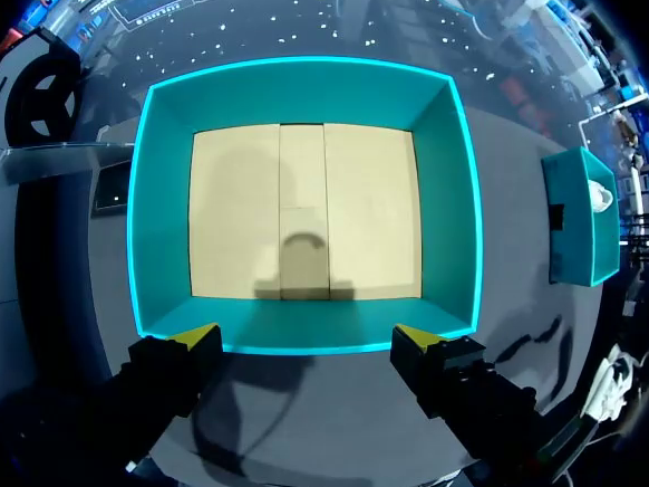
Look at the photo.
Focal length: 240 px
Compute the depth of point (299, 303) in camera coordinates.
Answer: 31.5 cm
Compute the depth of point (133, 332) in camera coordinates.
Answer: 31.4 cm
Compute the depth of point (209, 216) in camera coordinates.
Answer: 32.0 cm
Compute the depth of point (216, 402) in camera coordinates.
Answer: 32.8 cm
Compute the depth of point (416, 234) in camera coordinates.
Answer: 33.9 cm
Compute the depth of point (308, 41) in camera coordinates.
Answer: 32.7 cm
